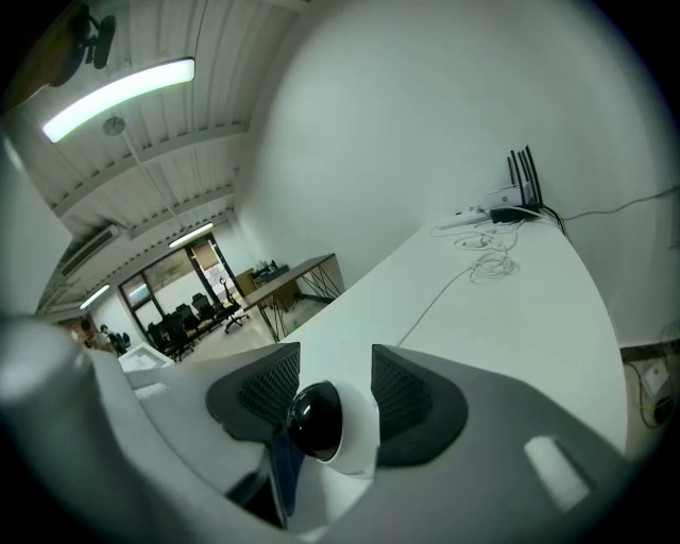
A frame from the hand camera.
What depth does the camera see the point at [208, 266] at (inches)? Looks like 144.6in.
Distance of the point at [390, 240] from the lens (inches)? Roughly 42.1in from the viewpoint.
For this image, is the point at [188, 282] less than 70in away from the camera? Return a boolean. false
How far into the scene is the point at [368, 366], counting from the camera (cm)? 22.5cm, roughly.
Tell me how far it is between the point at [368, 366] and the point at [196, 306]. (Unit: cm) It comes to 457.5cm.
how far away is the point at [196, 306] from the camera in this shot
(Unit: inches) 122.0in, roughly.
